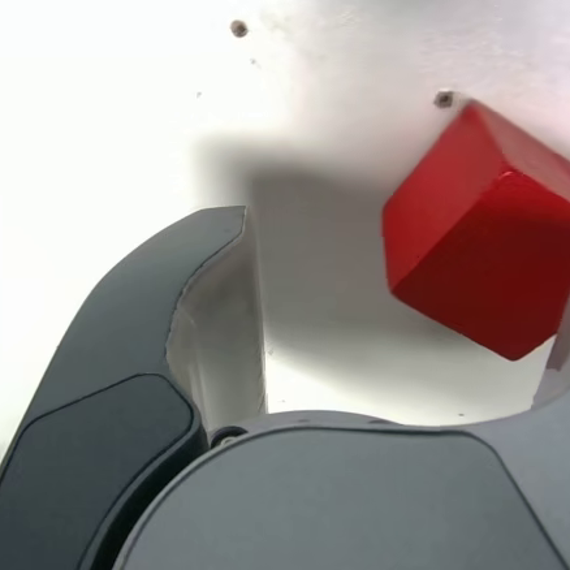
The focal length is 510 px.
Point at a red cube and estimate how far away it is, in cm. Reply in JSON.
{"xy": [499, 245], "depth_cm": 10.5}
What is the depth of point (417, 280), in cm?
11.5
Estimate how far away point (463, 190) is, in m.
0.108
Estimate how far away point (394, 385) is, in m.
0.196
